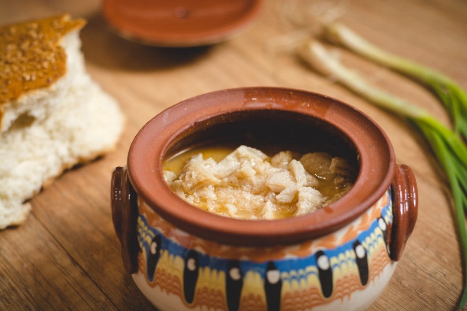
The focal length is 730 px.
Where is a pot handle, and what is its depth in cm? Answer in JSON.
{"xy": [125, 217], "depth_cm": 31.7}
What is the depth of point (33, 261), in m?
0.386
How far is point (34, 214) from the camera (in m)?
0.424
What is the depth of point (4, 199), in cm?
41.6
